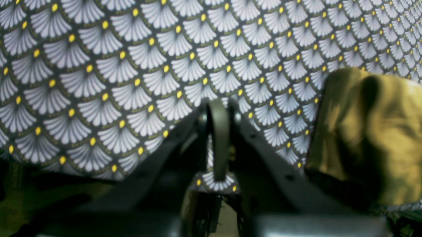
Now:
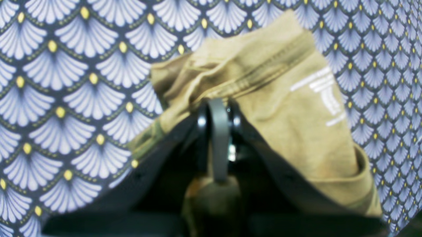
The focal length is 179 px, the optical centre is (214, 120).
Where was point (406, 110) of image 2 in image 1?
out of view
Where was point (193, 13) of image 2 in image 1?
out of view
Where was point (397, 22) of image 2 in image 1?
out of view
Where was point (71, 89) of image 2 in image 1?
[331, 5]
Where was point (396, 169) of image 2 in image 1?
out of view
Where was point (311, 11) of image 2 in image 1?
out of view
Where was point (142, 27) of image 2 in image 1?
out of view
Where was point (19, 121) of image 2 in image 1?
[310, 8]
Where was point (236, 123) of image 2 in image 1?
moved
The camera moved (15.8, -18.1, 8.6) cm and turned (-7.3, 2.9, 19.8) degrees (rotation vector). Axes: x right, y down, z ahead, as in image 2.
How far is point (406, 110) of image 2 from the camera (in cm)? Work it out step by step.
Same point in image 1: out of view, so can't triangulate
Estimated depth ≈ 20.9 cm
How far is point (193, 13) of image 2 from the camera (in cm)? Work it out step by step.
Same point in image 1: out of view, so can't triangulate
Estimated depth ≈ 12.9 cm
